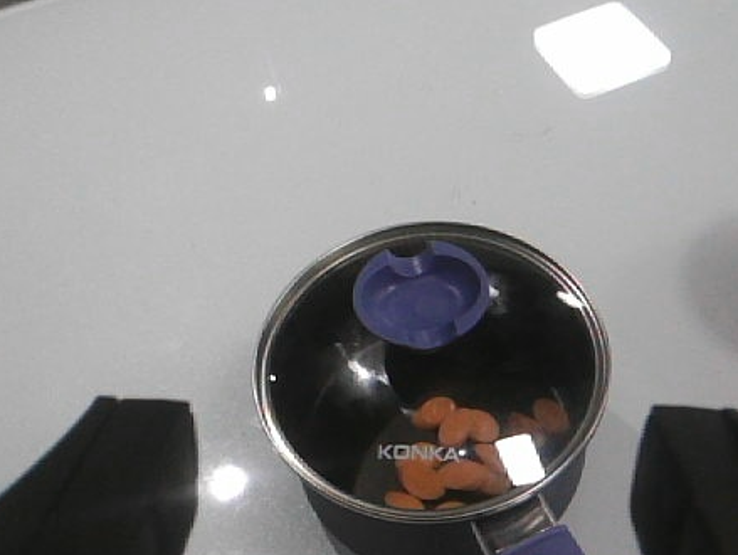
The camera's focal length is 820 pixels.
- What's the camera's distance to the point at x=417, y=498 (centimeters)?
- Its depth is about 42.7 cm.
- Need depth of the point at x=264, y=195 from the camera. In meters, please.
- 0.606 m or so.
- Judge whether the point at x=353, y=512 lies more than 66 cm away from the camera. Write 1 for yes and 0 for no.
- 0
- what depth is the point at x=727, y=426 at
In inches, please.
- Somewhere near 3.8 in.
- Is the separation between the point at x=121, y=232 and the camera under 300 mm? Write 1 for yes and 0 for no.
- 0
